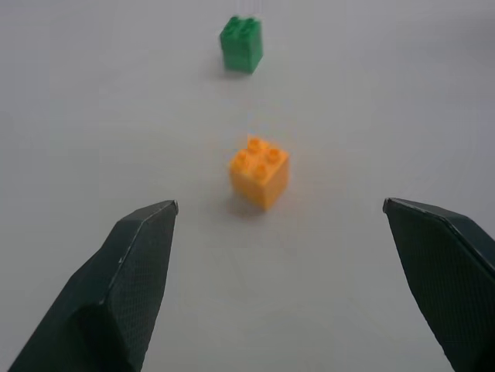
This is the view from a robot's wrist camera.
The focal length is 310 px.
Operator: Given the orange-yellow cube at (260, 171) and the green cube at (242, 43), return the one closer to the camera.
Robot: orange-yellow cube
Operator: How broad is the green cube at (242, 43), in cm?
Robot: 4.0
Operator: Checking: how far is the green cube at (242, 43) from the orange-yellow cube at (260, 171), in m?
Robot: 0.141
